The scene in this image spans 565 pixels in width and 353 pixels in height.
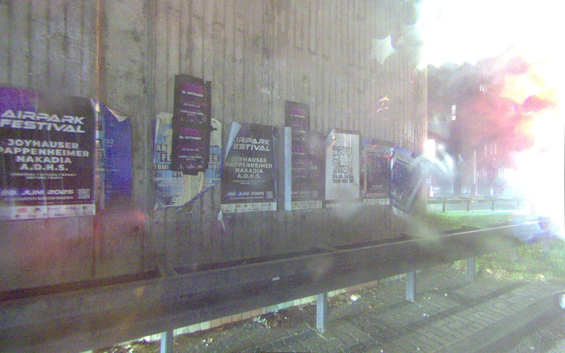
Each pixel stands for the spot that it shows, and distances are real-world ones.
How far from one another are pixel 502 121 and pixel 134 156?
63.9m

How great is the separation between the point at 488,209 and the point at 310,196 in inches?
478

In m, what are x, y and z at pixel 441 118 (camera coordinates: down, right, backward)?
(-8.88, 24.11, -44.59)

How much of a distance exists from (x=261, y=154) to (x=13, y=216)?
6.22ft

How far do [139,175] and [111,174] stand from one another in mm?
204

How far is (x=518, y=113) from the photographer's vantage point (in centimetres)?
5268

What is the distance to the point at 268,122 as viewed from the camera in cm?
297

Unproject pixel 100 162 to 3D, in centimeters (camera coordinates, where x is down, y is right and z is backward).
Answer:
(-12, -142, -224)

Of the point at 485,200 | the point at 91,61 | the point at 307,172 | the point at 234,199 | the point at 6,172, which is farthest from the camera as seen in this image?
the point at 485,200

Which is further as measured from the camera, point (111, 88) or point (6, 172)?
point (111, 88)

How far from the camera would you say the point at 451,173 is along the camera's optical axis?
142 feet

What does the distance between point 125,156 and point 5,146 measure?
27.3 inches

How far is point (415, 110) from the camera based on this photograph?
14.1ft

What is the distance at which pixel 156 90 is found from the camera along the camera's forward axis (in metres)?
2.39

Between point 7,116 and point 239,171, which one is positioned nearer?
point 7,116

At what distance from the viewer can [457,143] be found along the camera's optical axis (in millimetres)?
42824

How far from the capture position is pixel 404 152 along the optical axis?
386cm

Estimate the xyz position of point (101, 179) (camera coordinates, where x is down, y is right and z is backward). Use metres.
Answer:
(0.01, -1.42, -2.24)

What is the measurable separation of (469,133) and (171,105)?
51.0 meters

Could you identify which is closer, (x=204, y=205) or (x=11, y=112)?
(x=11, y=112)

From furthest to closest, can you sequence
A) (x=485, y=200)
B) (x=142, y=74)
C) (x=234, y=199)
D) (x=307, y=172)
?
1. (x=485, y=200)
2. (x=307, y=172)
3. (x=234, y=199)
4. (x=142, y=74)

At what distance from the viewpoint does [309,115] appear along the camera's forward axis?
3.25m

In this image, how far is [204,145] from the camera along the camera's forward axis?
2.61 metres
